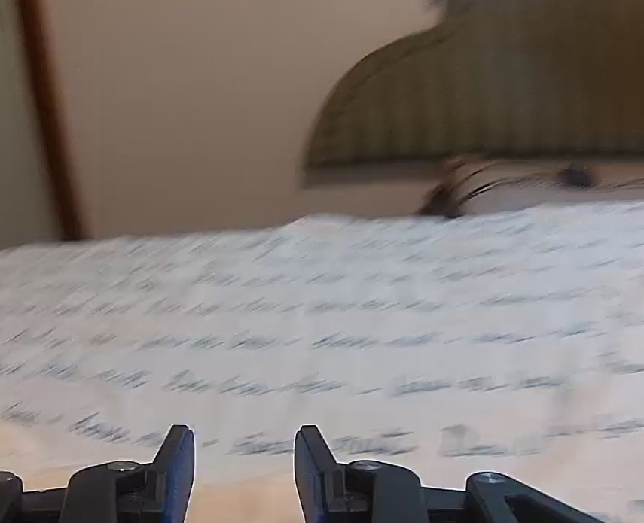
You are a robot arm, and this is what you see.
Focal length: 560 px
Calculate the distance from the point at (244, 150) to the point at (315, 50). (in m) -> 0.340 m
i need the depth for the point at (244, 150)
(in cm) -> 152.0 cm
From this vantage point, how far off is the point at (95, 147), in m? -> 1.592 m
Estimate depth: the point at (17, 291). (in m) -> 0.626 m
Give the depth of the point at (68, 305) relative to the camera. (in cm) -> 56.8 cm
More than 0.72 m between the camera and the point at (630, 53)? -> Yep
